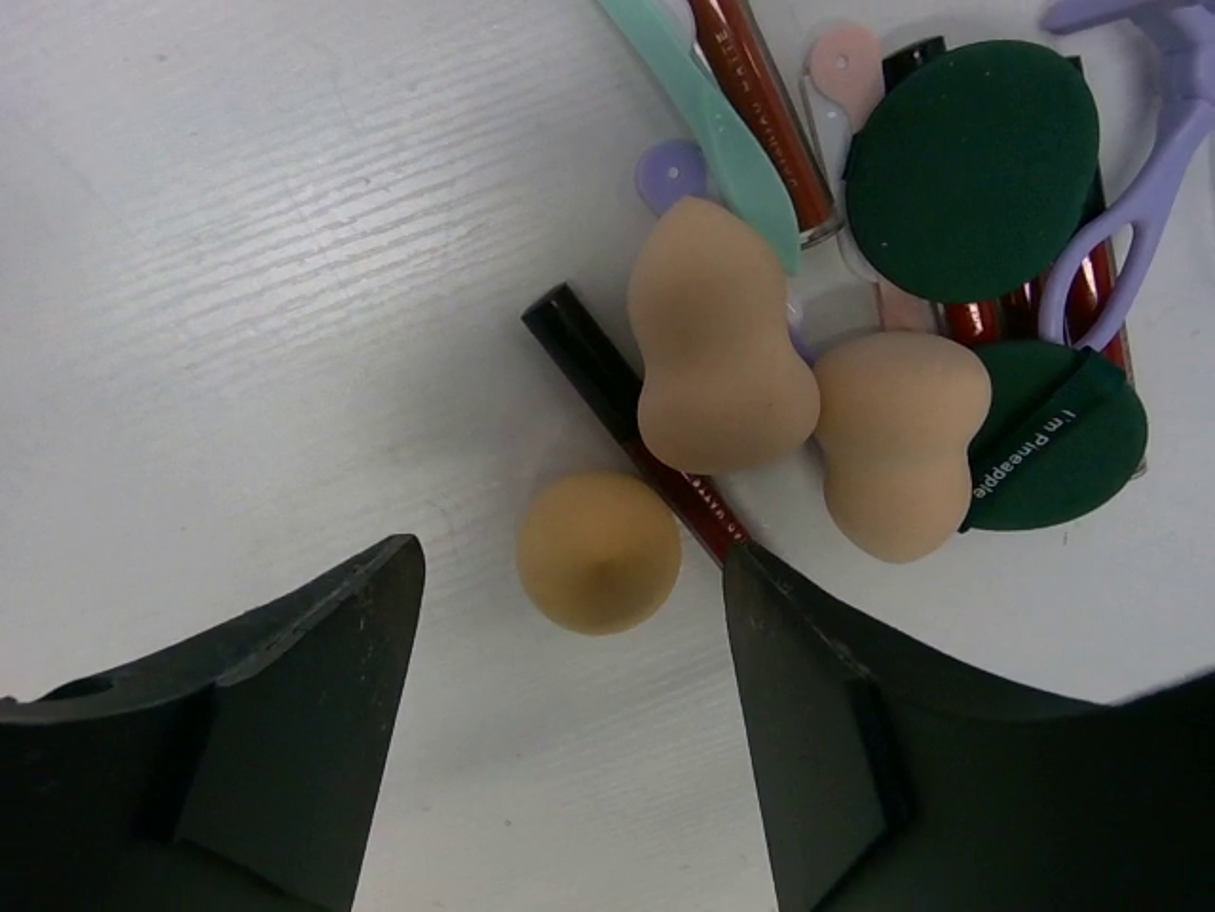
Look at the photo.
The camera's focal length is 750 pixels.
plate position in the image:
No plate in view.
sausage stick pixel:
Not visible.
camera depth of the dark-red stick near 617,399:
17 cm.
